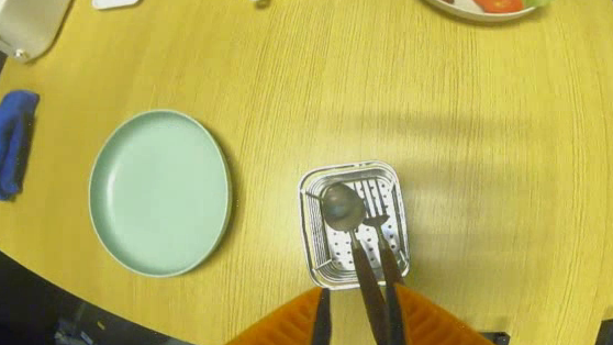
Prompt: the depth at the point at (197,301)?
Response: 37.1 cm

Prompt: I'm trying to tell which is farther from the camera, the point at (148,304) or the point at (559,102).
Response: the point at (148,304)

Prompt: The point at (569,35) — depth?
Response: 32.3 cm

